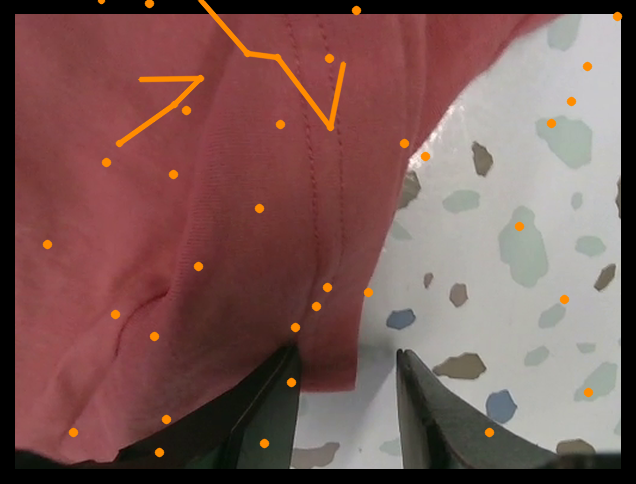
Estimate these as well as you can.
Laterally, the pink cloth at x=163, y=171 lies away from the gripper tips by 47 mm left.
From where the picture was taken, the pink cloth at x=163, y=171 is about 123 mm away.
